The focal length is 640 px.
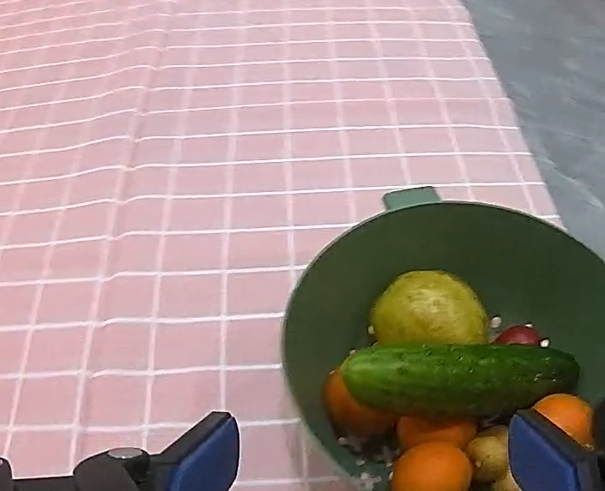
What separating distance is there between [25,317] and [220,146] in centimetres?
21.0

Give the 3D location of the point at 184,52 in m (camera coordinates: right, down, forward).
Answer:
(-0.122, -0.196, 0.626)

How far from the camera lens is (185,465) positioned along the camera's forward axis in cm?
10.9

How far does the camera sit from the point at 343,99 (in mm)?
563

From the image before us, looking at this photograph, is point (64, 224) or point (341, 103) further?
point (341, 103)

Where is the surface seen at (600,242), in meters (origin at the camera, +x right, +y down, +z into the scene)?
(0.497, -0.009, 0.993)

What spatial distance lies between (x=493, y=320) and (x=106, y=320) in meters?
0.248

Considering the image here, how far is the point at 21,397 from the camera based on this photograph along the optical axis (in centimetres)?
36.8

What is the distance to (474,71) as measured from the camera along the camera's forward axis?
23.52 inches

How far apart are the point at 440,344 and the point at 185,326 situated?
0.536ft

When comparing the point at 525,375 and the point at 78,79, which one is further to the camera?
the point at 78,79

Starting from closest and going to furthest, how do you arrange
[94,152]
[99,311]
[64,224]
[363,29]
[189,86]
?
[99,311] → [64,224] → [94,152] → [189,86] → [363,29]

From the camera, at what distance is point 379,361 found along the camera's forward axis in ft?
0.982

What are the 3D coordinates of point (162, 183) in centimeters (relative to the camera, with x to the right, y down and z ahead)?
(-11.0, -4.8, 49.2)

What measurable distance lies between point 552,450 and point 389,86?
50.5 cm

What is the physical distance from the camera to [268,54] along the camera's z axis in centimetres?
62.1

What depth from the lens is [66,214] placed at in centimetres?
47.6

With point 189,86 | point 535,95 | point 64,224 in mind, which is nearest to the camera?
point 64,224

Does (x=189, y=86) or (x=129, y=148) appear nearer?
(x=129, y=148)

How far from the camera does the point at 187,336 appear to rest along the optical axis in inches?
15.62

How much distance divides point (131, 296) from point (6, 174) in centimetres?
19.6

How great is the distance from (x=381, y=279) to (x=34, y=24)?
584 mm

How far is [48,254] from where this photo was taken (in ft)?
1.470
